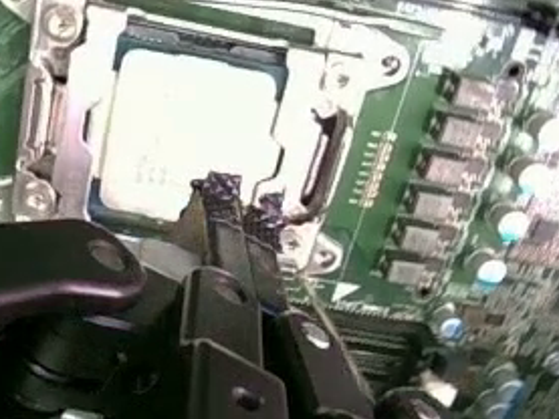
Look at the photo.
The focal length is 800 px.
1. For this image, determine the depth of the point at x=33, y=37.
From where the picture was taken, the point at x=33, y=37 is about 19.0 cm away.
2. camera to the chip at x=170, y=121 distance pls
Looking through the camera, the chip at x=170, y=121 is about 20.0 cm away.
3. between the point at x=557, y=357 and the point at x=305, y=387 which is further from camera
Ranking the point at x=557, y=357 and the point at x=305, y=387 by depth, the farther comes out as the point at x=557, y=357.
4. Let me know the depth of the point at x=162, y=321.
Measured from the camera, the point at x=162, y=321 is 11.3 cm away.
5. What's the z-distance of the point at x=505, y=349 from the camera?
The range from the camera to the point at x=505, y=349 is 25.2 cm.
